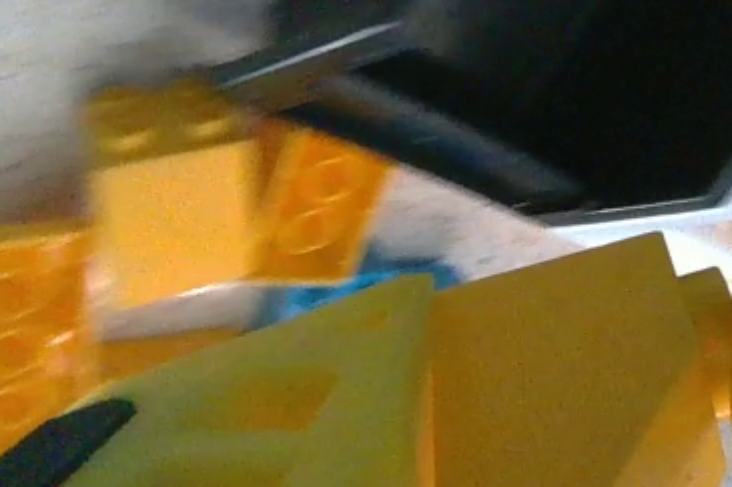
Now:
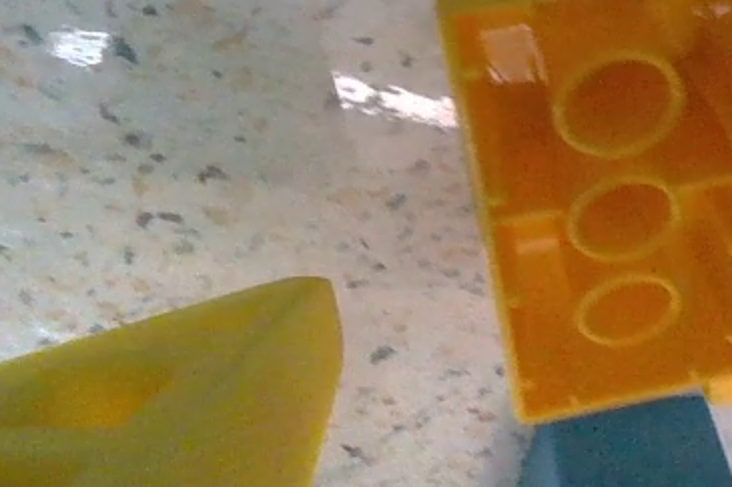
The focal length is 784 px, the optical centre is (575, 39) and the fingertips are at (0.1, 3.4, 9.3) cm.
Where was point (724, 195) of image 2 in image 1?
[69, 340]
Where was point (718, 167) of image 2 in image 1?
[64, 326]
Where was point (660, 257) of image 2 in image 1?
[29, 376]
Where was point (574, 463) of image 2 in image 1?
out of view
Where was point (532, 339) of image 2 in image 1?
out of view
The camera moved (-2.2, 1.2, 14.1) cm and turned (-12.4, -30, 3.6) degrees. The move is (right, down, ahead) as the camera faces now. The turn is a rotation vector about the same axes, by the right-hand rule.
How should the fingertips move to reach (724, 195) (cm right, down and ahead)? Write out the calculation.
Match in image 1: (69, 340)
Lens distortion: small
With the camera's turn undone = (69, 340) rotated by (12.4, 30, -3.6) degrees = (559, 138)
Parallax in x = 559 - 724 = -165 px
Pixels from centre = 559 - 575 = -16 px
Depth = (focal length * move right - pixels from centre * move ahead) / parallax = (784 * (-2.2) - (-16) * 14.1) / (-165) = (-1724.8 - (-225.6)) / (-165) = -1499.2 / (-165) = 9.1 cm
Right of the camera = (x - centre x) * depth / focal length = (724 - 575) * 9.1 / 784 = 1.7 cm
Down from the camera = (y - centre y) * depth / focal length = (195 - 39) * 9.1 / 784 = 1.8 cm
From the fingertips = (right, down, depth) - fingertips = (1.7, 1.8, 9.1) - (0.1, 3.4, 9.3) = (1.6, -1.6, -0.2) cm
Between the fingers? maybe
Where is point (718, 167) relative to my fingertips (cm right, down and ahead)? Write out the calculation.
Match in image 1: (64, 326)
Lens distortion: small
With the camera's turn undone = (64, 326) rotated by (12.4, 30, -3.6) degrees = (554, 127)
Parallax in x = 554 - 718 = -164 px
Pixels from centre = 554 - 575 = -21 px
Depth = (focal length * move right - pixels from centre * move ahead) / parallax = (784 * (-2.2) - (-21) * 14.1) / (-164) = (-1724.8 - (-296.1)) / (-164) = -1428.7 / (-164) = 8.7 cm
Right of the camera = (x - centre x) * depth / focal length = (718 - 575) * 8.7 / 784 = 1.6 cm
Down from the camera = (y - centre y) * depth / focal length = (167 - 39) * 8.7 / 784 = 1.4 cm
From the fingertips = (right, down, depth) - fingertips = (1.6, 1.4, 8.7) - (0.1, 3.4, 9.3) = (1.5, -2.0, -0.6) cm
Between the fingers? no
